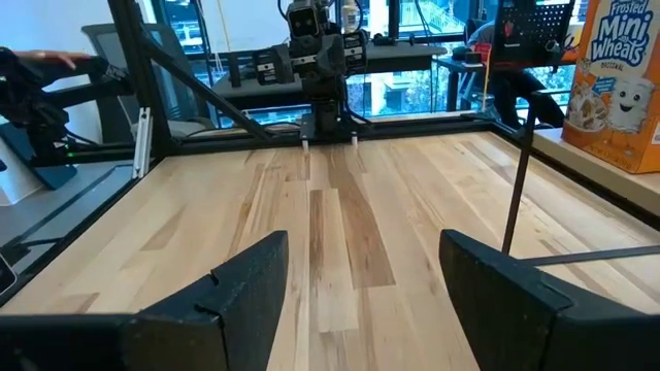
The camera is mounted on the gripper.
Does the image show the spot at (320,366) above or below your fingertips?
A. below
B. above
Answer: A
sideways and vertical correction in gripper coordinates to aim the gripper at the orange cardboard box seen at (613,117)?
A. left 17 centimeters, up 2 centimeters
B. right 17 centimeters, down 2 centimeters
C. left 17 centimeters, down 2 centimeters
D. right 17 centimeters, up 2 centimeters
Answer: D
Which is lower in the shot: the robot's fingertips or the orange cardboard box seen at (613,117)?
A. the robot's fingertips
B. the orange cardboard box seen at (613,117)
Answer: A
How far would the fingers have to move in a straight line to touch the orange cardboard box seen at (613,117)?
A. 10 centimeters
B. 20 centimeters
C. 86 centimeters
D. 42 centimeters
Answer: B
